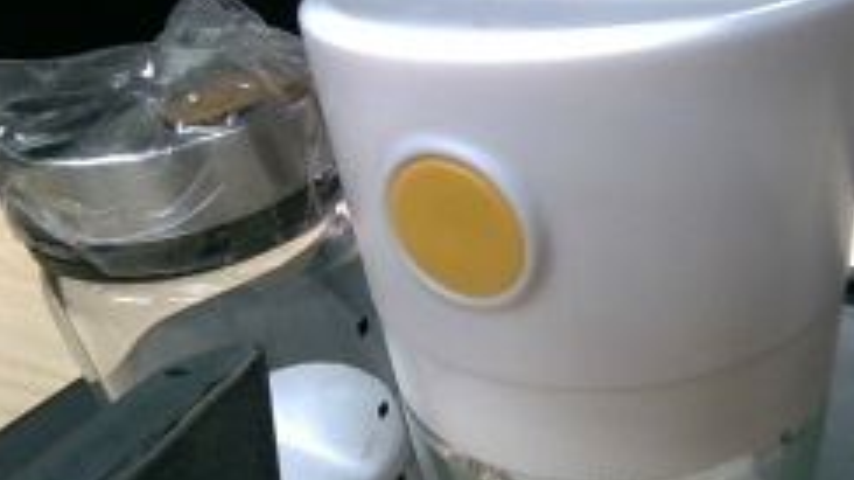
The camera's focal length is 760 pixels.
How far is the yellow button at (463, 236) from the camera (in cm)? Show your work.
Actual size ≈ 1.3 cm
Endpoints: (415, 163), (500, 291)
Size in the image = √((500 - 415)² + (291 - 163)²) = 154 px
Distance = focal length × actual size / size in the image = 760 × 1.3 / 154 = 6.4 cm
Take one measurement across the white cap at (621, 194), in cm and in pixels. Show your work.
Actual size ≈ 5.0 cm
Endpoints: (348, 194), (852, 194)
Size in the image = 852 - 348 = 504 px
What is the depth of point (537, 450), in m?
0.08
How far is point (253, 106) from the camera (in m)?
0.12
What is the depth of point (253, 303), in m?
0.12
